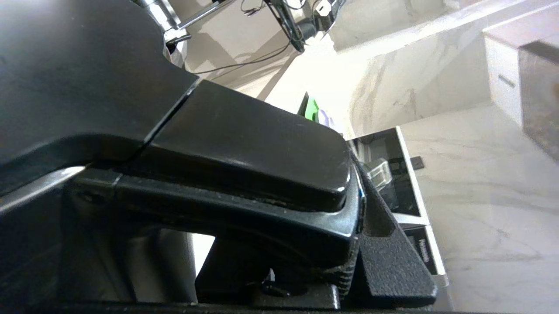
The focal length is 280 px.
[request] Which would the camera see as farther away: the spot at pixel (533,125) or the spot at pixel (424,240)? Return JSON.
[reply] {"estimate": "spot at pixel (533,125)"}
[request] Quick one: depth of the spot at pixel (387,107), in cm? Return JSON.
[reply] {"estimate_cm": 146.9}
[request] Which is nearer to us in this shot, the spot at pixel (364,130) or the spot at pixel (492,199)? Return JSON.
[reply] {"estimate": "spot at pixel (492,199)"}
